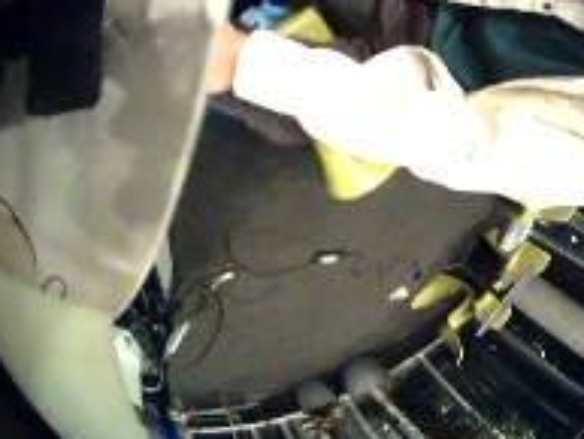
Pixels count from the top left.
Question: Work out whether the spot at (313,349) or the spot at (298,258) is the more distant one.
Answer: spot at (313,349)

Question: In this image, is the spot at (298,243) over 1 m away from the camera?
Answer: yep

Question: Which is the closer of the two, the spot at (458,261) or the spot at (173,231)?
Answer: spot at (173,231)

Question: Quick one: depth of the spot at (316,249) (m)?
Answer: 1.36

Question: What's the spatial distance between the spot at (298,243) and the spot at (173,231) (m)?
Answer: 0.63

Question: Tell me the distance between the camera and the spot at (325,228). I need it in m.
Answer: 1.29

Question: How far do you reckon the spot at (316,249) is from the spot at (313,349) (m)?
Answer: 1.33

